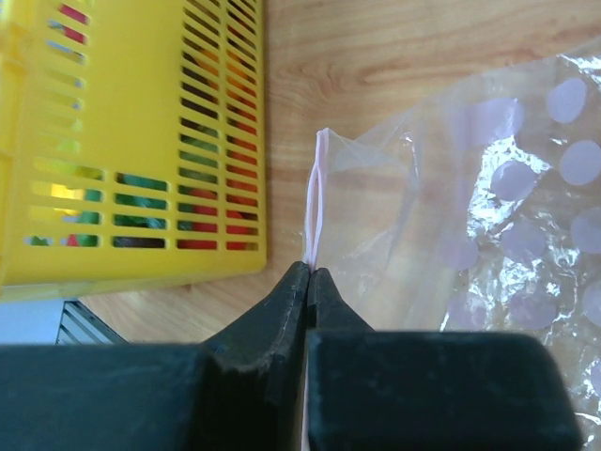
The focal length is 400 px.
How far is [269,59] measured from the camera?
45.1cm

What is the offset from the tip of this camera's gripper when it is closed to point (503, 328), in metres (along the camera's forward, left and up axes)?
(0.096, -0.125, -0.048)

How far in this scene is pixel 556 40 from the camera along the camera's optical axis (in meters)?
0.247

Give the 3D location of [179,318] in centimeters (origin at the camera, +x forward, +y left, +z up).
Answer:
(50.7, 14.7, -11.5)

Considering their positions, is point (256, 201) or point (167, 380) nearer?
point (167, 380)

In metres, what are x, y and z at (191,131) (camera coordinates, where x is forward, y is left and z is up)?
(0.347, 0.092, 0.080)

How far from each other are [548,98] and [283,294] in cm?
23.4

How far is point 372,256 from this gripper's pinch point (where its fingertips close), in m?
0.182

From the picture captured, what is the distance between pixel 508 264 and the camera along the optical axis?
248 millimetres

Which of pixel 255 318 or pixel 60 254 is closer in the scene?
pixel 255 318

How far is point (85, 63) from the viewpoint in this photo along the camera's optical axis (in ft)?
0.928

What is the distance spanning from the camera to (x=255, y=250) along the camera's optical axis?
39.0 cm

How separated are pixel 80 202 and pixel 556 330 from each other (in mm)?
302

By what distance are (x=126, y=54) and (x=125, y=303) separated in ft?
1.348

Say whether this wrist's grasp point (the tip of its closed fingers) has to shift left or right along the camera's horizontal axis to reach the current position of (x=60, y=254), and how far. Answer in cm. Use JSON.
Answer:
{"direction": "left", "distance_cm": 14.8}

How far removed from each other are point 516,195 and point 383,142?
11.7 centimetres

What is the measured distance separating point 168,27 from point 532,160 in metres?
0.304

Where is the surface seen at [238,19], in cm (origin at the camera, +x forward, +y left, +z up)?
(42.2, 6.3, 21.5)

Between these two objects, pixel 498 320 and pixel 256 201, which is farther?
pixel 256 201

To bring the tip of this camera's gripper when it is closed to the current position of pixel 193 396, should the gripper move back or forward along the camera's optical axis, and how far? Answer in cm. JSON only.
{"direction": "back", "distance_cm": 11.3}

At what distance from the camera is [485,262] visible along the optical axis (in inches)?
10.19

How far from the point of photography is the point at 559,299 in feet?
0.743

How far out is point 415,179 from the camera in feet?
0.997

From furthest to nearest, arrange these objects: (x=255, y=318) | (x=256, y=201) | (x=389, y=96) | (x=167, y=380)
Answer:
(x=256, y=201)
(x=389, y=96)
(x=255, y=318)
(x=167, y=380)

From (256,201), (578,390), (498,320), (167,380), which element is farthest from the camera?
(256,201)

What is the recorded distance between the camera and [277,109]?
430 millimetres

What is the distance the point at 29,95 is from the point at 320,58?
0.250 metres
